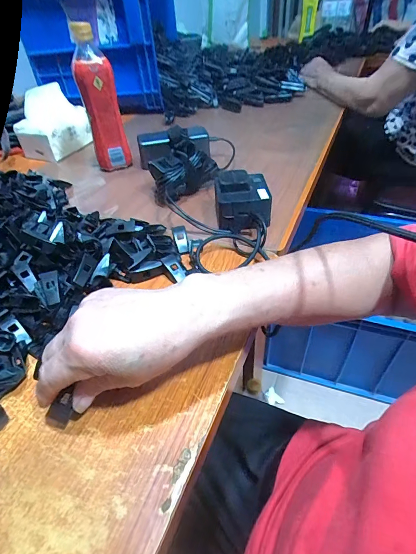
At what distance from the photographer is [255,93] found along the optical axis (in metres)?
0.897

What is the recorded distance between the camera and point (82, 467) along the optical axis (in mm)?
248

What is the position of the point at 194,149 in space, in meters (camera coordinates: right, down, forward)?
(-0.021, -0.197, 0.507)

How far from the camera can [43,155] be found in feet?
2.223

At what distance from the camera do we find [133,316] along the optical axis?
0.785ft

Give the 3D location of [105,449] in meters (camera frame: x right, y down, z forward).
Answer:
(-0.080, 0.135, 0.256)

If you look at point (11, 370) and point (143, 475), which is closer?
point (143, 475)

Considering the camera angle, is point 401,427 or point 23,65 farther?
point 23,65

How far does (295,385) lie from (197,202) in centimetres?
63.9

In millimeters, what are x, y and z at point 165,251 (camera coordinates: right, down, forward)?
(-54, -33, 415)

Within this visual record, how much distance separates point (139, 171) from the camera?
616 millimetres

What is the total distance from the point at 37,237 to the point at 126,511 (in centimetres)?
29.3

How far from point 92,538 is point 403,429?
0.217 m

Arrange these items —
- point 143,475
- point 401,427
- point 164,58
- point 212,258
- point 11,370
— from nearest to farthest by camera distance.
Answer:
point 401,427 < point 143,475 < point 11,370 < point 212,258 < point 164,58

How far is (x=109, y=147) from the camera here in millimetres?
595

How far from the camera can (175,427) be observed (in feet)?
0.869

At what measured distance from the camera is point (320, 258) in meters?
0.291

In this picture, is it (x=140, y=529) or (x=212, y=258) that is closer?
(x=140, y=529)

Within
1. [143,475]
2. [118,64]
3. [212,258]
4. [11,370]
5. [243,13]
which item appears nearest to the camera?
[143,475]

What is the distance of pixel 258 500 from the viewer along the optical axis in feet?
1.200

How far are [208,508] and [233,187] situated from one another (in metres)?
0.398

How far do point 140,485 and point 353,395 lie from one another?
2.656 feet

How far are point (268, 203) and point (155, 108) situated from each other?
616mm
